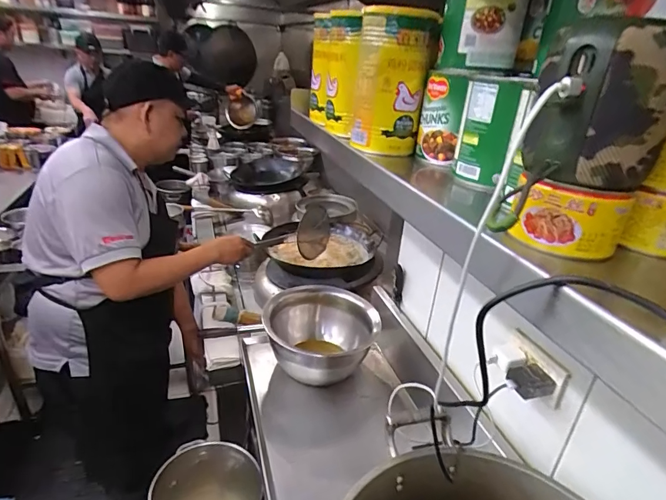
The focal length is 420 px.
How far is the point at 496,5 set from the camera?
0.500 metres

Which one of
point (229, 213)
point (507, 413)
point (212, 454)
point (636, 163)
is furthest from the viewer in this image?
point (229, 213)

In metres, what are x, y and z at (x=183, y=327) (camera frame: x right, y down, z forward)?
(-0.450, 0.232, 1.269)

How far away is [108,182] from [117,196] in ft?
0.115

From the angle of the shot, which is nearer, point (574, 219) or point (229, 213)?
point (574, 219)

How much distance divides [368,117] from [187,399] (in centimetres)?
191.3

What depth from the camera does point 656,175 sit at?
32.5cm

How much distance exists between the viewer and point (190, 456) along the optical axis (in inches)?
45.32

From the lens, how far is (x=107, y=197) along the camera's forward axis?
960mm

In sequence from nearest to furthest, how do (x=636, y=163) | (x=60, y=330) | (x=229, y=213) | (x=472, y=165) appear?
(x=636, y=163) → (x=472, y=165) → (x=60, y=330) → (x=229, y=213)

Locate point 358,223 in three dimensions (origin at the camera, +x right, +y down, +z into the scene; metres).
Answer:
(0.134, -0.142, 2.251)

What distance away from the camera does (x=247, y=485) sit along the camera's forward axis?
44.84 inches

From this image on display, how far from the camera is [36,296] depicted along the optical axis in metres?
0.983

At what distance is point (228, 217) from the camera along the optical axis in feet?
7.797

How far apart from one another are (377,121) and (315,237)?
0.921 metres

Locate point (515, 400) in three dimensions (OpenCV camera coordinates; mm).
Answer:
(291, 241, 676)

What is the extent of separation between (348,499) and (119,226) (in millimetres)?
775

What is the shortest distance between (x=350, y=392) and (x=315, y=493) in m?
0.247

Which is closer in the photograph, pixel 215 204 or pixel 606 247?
pixel 606 247

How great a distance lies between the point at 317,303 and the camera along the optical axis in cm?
119.8

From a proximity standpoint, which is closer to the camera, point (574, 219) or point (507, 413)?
point (574, 219)

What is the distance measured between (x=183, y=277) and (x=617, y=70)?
1050 millimetres

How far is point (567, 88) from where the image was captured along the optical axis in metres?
0.273
